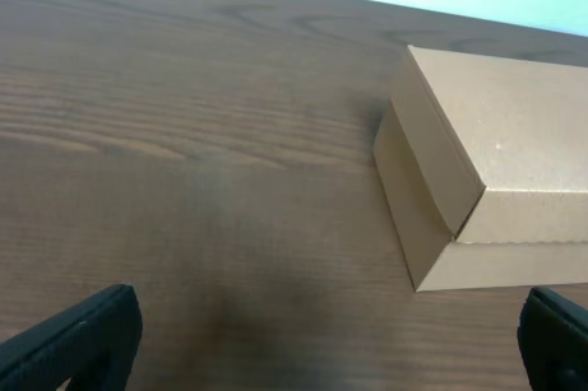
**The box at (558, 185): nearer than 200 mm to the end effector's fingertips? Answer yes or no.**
yes

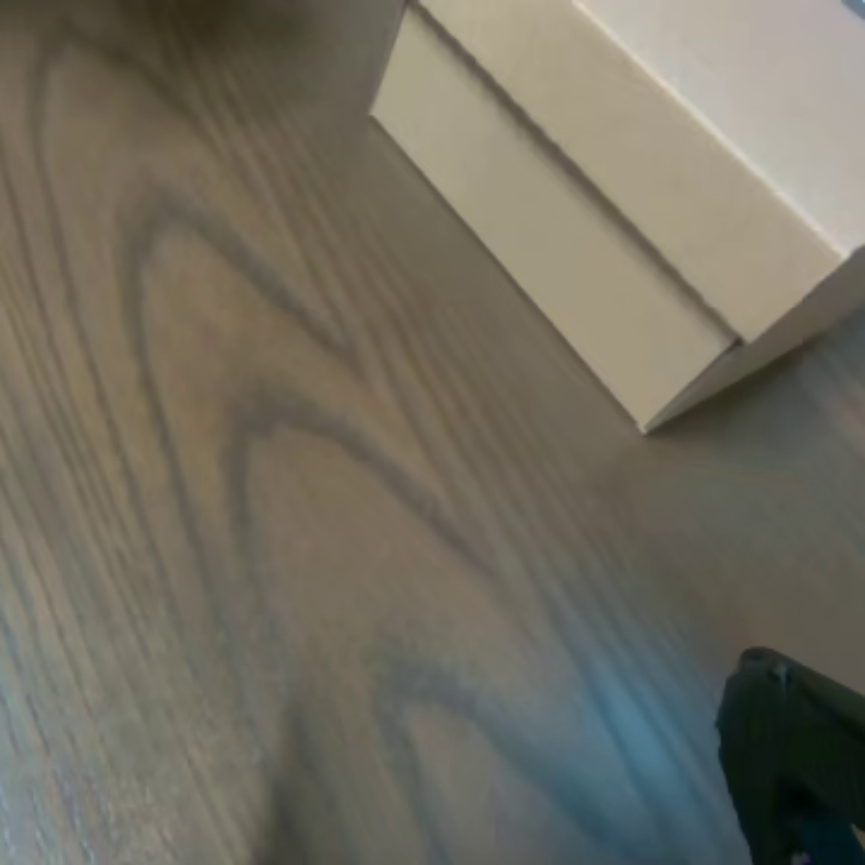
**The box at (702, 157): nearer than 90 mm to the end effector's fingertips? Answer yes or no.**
no

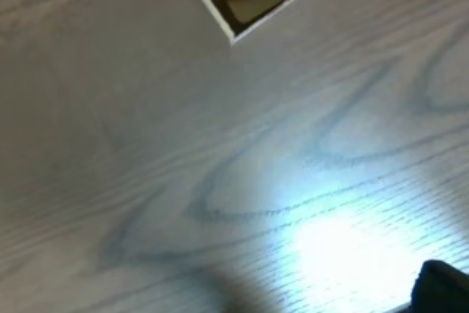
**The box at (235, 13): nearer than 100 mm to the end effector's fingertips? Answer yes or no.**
no

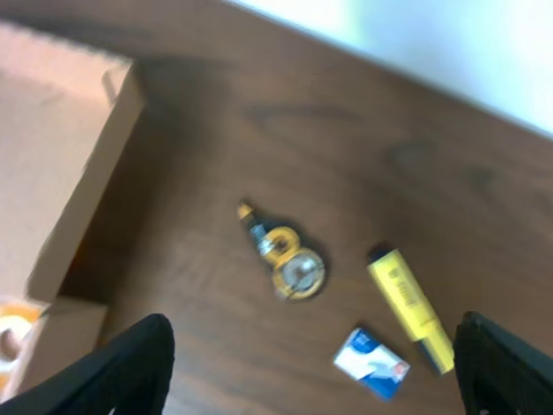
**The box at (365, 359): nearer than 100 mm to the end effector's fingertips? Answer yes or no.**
no

